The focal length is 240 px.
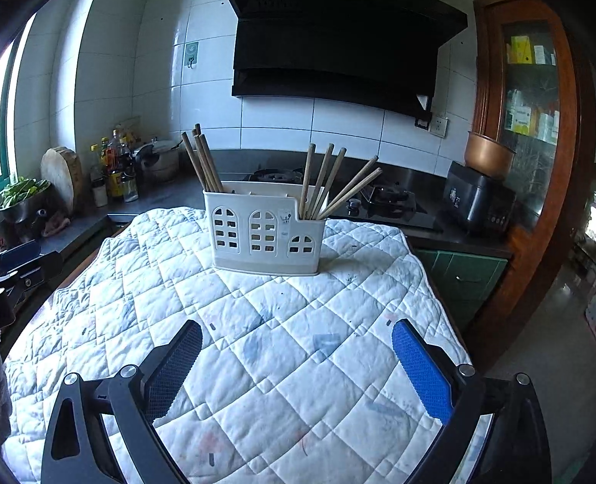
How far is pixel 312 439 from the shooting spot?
6.79 inches

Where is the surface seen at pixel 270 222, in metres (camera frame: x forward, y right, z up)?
(0.354, -0.041, 0.029)

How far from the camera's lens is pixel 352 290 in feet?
1.247

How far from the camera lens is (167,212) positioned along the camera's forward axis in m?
0.594

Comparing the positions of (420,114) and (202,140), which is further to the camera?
(420,114)

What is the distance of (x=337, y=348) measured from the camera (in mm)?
279

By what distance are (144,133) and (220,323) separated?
48.12 inches

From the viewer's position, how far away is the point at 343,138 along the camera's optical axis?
3.311 feet

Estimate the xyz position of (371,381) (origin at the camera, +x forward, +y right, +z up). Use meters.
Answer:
(0.235, 0.089, -0.165)

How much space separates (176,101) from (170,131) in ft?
0.530

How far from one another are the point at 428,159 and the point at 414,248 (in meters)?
0.642

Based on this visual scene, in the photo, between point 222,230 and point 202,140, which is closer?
point 202,140

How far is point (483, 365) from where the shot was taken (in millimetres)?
757

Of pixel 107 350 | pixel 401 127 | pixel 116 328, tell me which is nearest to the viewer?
pixel 107 350

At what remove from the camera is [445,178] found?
3.396 feet

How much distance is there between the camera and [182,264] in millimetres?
401

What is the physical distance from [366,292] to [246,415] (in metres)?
0.269

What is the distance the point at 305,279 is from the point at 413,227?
0.482 meters

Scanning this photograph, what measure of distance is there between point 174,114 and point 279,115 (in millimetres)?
539

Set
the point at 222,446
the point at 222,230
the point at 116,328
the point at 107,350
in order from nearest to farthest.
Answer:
the point at 222,446, the point at 107,350, the point at 116,328, the point at 222,230

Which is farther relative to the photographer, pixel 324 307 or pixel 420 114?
pixel 420 114

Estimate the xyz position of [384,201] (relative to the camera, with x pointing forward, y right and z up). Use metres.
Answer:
(0.830, 0.321, 0.154)

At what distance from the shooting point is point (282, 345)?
0.278 meters
